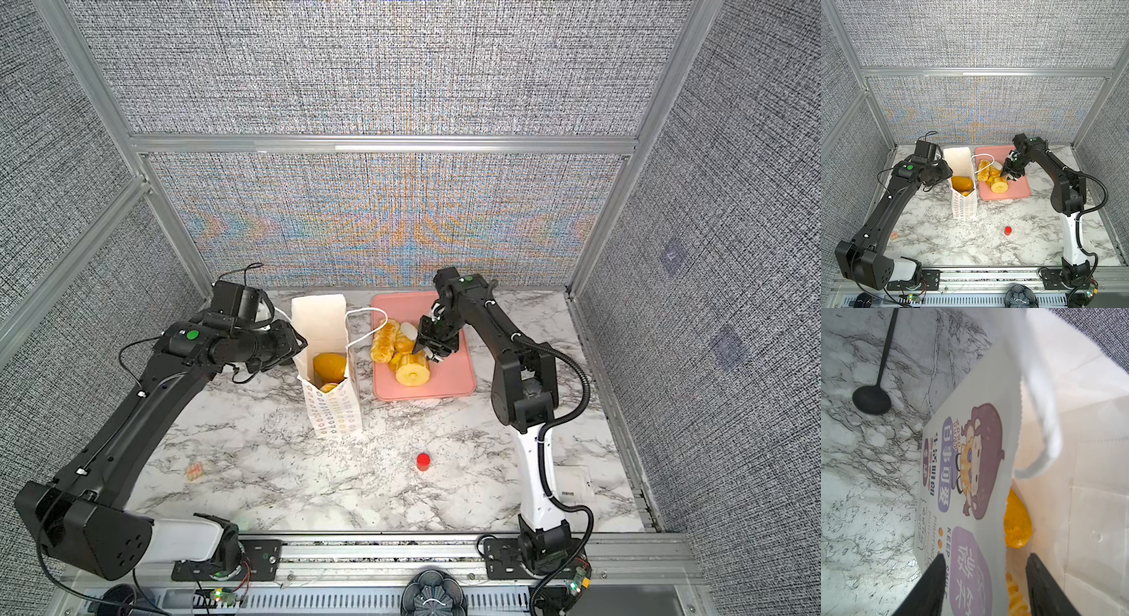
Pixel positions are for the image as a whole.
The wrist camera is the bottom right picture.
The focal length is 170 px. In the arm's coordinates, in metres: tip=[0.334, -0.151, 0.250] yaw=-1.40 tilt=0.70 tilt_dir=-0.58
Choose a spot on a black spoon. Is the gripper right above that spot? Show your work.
Black spoon: pixel (871, 399)
Spot straight below the gripper: (951, 535)
Offset right in the picture ≈ -0.063 m
Offset up in the picture ≈ 0.150 m
Picture right, in the arm's axes = (cos(yaw), sin(yaw)) = (cos(-1.40), sin(-1.40)) = (0.170, -0.985)
Picture up, in the arm's axes = (-sin(yaw), cos(yaw)) = (0.985, 0.170)
Move = offset right × picture right + offset up × picture up = -0.063 × (0.170, -0.985) + 0.150 × (0.985, 0.170) = (0.137, 0.088) m
New position = tip + move = (0.334, -0.151) + (0.137, 0.088) = (0.471, -0.063) m
Distance to move = √(0.137² + 0.088²) = 0.163 m
Lined up (within 0.02 m)? 0.163 ≥ 0.02, so no
